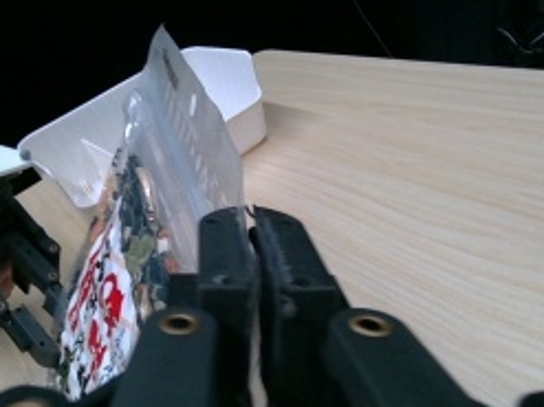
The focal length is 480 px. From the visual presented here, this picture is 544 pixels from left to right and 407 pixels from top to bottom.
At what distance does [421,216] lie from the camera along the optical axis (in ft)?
1.20

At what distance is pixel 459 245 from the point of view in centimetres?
33.5

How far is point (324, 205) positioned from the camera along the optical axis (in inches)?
15.93

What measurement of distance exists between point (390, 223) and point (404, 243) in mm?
24

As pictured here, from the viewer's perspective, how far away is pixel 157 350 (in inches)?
2.48

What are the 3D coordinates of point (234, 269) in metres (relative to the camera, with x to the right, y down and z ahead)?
(-0.007, 0.012, 0.083)

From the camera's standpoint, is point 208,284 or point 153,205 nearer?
point 208,284

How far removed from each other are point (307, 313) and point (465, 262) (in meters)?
0.27

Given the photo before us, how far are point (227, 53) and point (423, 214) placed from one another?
27.7 cm

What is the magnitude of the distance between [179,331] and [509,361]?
0.803 feet

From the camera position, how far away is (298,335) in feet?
0.26

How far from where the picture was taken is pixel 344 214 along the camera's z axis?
388 mm

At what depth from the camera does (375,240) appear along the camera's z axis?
0.36m

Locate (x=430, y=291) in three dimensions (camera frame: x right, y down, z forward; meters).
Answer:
(0.095, 0.054, 0.310)

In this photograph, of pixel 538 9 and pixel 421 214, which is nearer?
pixel 421 214

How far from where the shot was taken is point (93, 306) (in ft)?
0.64

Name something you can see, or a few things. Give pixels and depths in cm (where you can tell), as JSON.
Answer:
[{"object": "bin", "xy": [227, 69], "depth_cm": 52.9}, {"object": "bag", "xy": [161, 168]}]

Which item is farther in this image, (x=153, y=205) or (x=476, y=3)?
(x=476, y=3)
